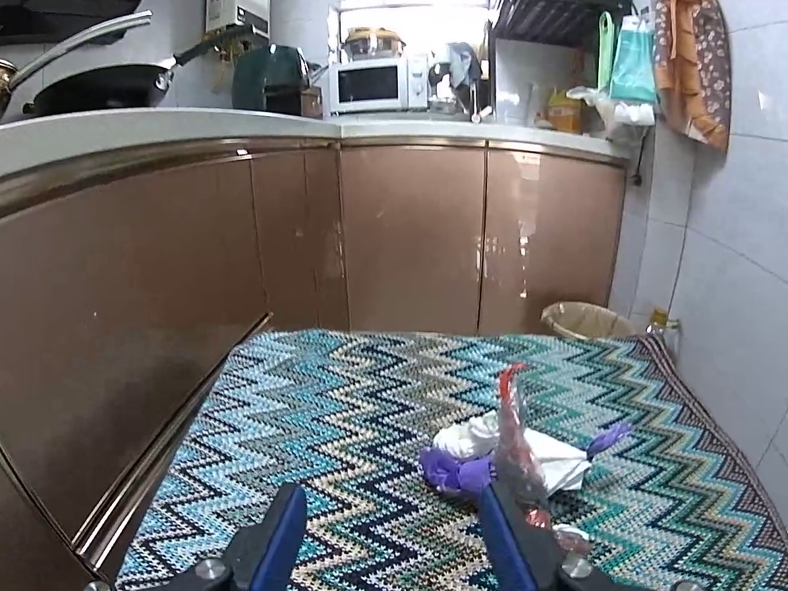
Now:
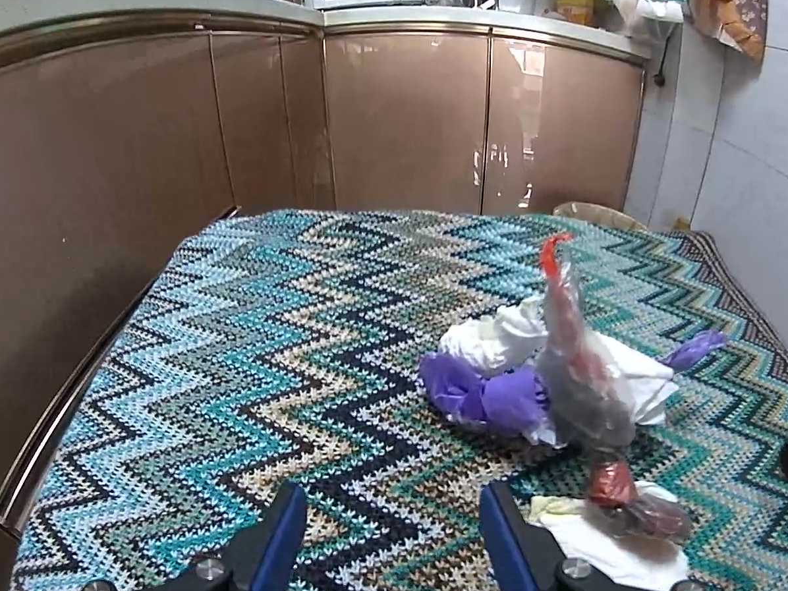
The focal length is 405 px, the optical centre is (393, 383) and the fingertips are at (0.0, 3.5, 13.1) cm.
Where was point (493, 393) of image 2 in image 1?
[464, 472]
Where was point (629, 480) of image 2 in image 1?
[545, 521]
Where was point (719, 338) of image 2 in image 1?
[651, 424]
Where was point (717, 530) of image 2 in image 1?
[626, 558]
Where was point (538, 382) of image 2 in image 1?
[492, 465]
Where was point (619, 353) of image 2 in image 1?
[540, 445]
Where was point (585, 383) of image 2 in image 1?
[517, 464]
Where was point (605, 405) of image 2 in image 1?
[525, 476]
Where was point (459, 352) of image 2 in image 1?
[445, 446]
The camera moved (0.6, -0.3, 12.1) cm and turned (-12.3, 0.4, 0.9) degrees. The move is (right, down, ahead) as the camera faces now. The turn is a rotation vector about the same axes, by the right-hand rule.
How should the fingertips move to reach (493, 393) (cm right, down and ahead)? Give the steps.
Same point in image 1: (464, 472)
Lens distortion: small
Corrected for the turn = (464, 472) rotated by (12.3, -0.4, -0.9) degrees = (460, 383)
Parallax in x = 460 − 493 = -33 px
Pixels from centre = 460 − 393 = 67 px
Depth = (focal length × move right − pixels from centre × move ahead) / parallax = (405 × 0.6 − 67 × 12.1) / (-33) = (243 − 810.7) / (-33) = -567.7 / (-33) = 17.2 cm
Right of the camera = (x − centre x) × depth / focal length = (493 − 393) × 17.2 / 405 = 4.2 cm
Down from the camera = (y − centre y) × depth / focal length = (393 − 383) × 17.2 / 405 = 0.4 cm
From the fingertips = (right, down, depth) − fingertips = (4.2, 0.4, 17.2) − (0.0, 3.5, 13.1) = (4.2, -3.1, 4.1) cm
Between the fingers? no
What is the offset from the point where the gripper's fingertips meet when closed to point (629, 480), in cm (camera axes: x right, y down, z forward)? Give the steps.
Same point in image 1: (545, 521)
Lens distortion: too large to triangulate
Depth by eye ≈ 13.9 cm
Right of the camera ≈ 9.4 cm
Down from the camera ≈ 3.9 cm
From the fingertips = (right, down, depth) − fingertips = (9.4, 3.9, 13.9) − (0.0, 3.5, 13.1) = (9.4, 0.4, 0.8) cm
Between the fingers? no
